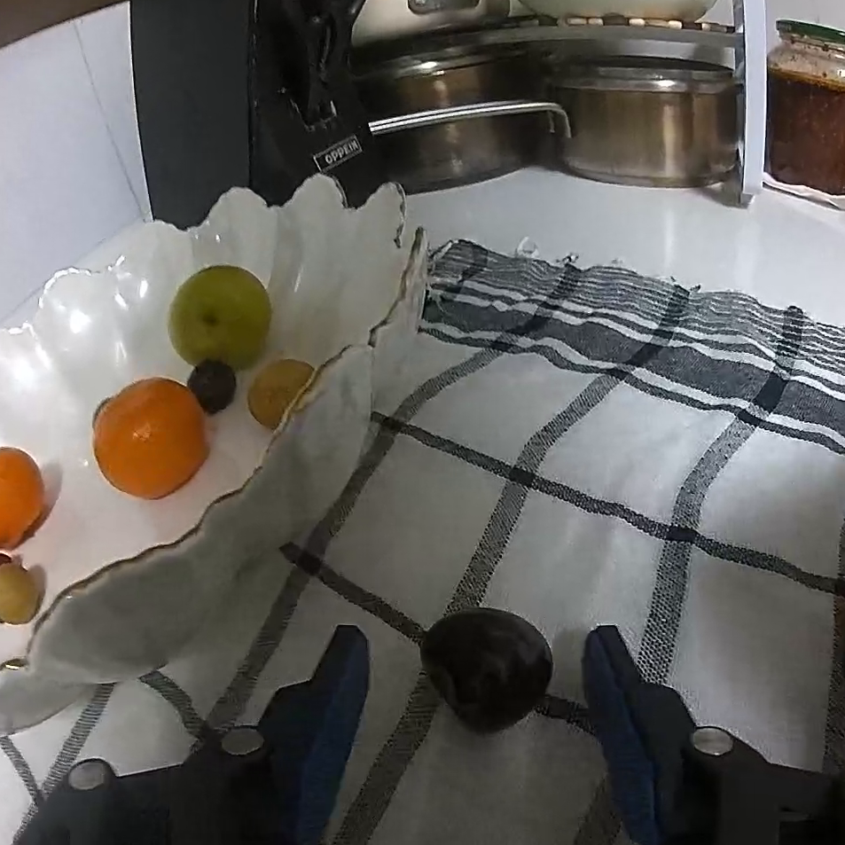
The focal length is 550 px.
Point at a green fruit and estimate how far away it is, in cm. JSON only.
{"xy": [220, 316], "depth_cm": 20.2}
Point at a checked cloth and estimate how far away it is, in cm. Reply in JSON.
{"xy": [659, 447], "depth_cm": 17.1}
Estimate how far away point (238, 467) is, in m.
0.183
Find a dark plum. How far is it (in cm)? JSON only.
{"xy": [486, 670], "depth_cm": 11.1}
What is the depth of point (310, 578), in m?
0.157
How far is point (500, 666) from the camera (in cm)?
11.2
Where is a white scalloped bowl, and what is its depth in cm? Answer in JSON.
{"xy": [144, 633], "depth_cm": 10.1}
